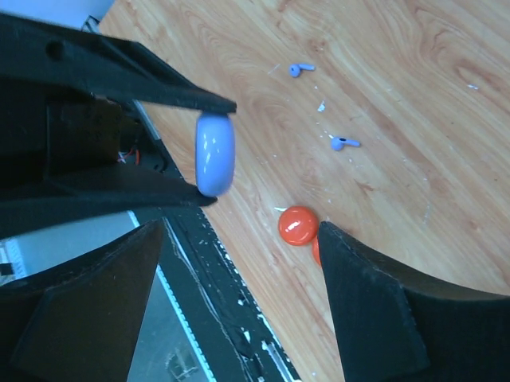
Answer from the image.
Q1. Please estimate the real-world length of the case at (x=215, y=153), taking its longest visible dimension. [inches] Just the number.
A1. 1.7

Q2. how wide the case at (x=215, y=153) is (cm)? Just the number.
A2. 2.0

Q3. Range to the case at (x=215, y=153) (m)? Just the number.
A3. 0.154

